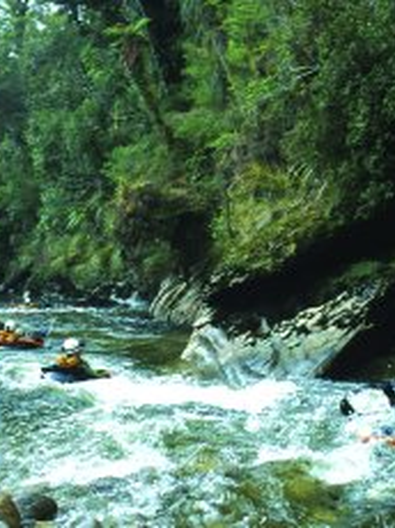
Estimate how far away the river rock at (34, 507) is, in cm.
569.5
